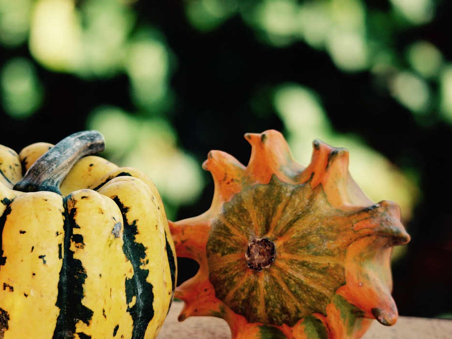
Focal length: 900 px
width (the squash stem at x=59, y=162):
1.3 centimeters
